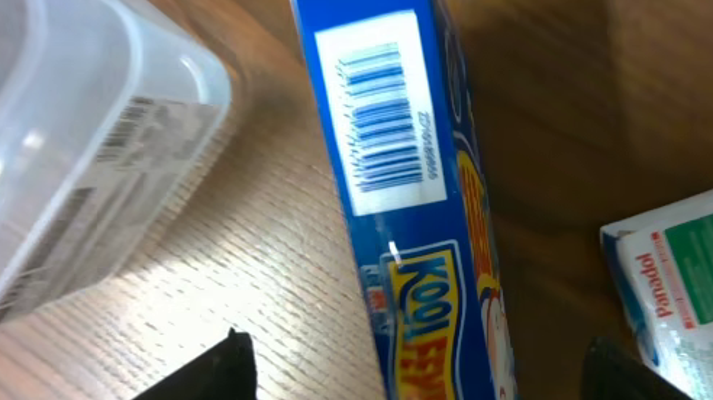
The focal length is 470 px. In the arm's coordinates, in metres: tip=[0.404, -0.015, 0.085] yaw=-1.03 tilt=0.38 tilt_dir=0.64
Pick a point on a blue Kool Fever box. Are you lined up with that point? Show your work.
Blue Kool Fever box: pixel (409, 203)
Going straight down, the gripper lands at: (416, 373)
Gap right in the picture ≈ -0.001 m
Gap up in the picture ≈ 0.035 m
Picture right, in the arm's axes = (cos(yaw), sin(yaw)) = (cos(-1.03), sin(-1.03)) = (0.515, -0.857)
Picture up, in the arm's axes = (-sin(yaw), cos(yaw)) = (0.857, 0.515)
Move = gap right × picture right + gap up × picture up = -0.001 × (0.515, -0.857) + 0.035 × (0.857, 0.515) = (0.029, 0.019) m
Goal = tip + move = (0.404, -0.015) + (0.029, 0.019) = (0.433, 0.004) m
Length of the move = √(0.029² + 0.019²) = 0.035 m
Lined up (within 0.02 m)? 0.035 ≥ 0.02, so no
